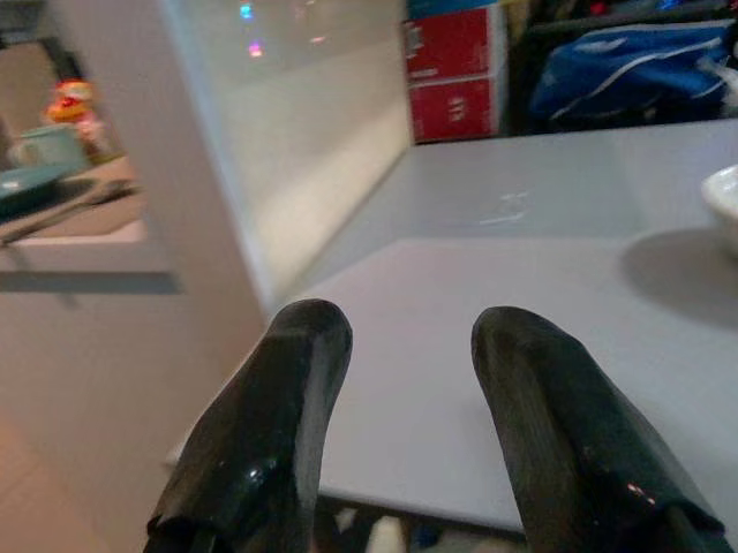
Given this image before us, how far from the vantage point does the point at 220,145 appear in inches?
14.14

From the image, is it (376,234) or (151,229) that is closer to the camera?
(151,229)

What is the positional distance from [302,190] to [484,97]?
18.33 inches

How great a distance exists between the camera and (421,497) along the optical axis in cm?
23.4

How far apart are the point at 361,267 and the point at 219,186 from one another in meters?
0.157

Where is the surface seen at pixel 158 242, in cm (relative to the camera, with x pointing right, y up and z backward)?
(-19.1, 3.1, -41.6)

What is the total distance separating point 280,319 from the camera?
0.090 m

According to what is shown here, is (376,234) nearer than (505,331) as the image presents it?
No

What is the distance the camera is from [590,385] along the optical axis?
6.6 cm

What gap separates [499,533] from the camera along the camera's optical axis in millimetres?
215

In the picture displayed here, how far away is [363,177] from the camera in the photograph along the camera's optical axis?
0.636m

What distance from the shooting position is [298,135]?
18.40 inches

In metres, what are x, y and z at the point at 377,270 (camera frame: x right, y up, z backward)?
(0.004, 0.007, -0.449)

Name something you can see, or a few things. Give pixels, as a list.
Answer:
- dish (724, 202)

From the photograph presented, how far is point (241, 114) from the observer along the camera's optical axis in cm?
38.1

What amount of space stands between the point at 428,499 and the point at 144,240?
1.090ft

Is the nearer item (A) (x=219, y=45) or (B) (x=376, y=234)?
(A) (x=219, y=45)

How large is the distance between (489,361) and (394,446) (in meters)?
0.186
